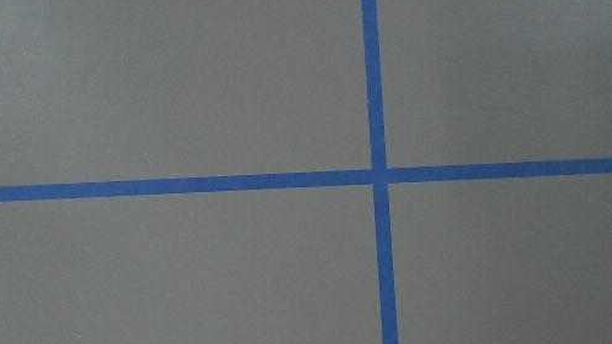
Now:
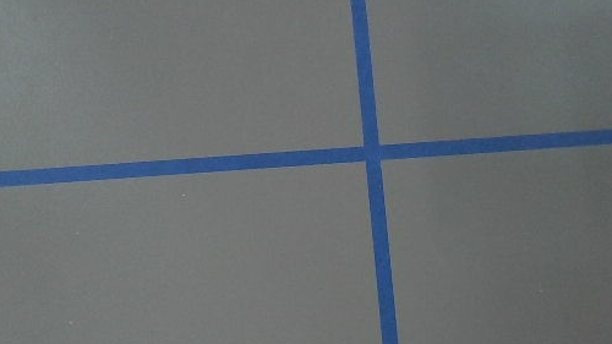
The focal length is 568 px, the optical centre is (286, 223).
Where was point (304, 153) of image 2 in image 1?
[312, 175]
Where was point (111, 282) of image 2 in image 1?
[119, 297]
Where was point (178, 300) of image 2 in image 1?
[184, 317]
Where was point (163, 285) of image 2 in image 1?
[170, 302]
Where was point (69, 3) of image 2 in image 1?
[83, 19]
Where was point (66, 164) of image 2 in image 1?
[77, 180]
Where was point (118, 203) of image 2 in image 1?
[127, 220]
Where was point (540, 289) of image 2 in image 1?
[543, 316]
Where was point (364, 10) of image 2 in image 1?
[376, 32]
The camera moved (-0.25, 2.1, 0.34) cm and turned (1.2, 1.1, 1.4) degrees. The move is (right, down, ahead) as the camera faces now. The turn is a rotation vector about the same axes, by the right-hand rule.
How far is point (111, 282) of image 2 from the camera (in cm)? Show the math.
Match in image 1: (119, 297)
Lens distortion: small
Corrected for the turn = (119, 297) rotated by (-1.2, -1.1, -1.4) degrees = (109, 314)
Parallax in y = 314 - 282 = 32 px
Pixels from centre = 314 - 223 = 91 px
Depth = (focal length * move down - pixels from centre * move ahead) / parallax = (568 * 2.1 - 91 * 0.34) / 32 = (1192.8 - 30.94) / 32 = 1161.86 / 32 = 36.3 cm
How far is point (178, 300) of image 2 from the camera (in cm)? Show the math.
Match in image 1: (184, 317)
Lens distortion: small
Corrected for the turn = (184, 317) rotated by (-1.2, -1.1, -1.4) degrees = (175, 332)
Parallax in y = 332 - 300 = 32 px
Pixels from centre = 332 - 223 = 109 px
Depth = (focal length * move down - pixels from centre * move ahead) / parallax = (568 * 2.1 - 109 * 0.34) / 32 = (1192.8 - 37.06) / 32 = 1155.74 / 32 = 36.1 cm
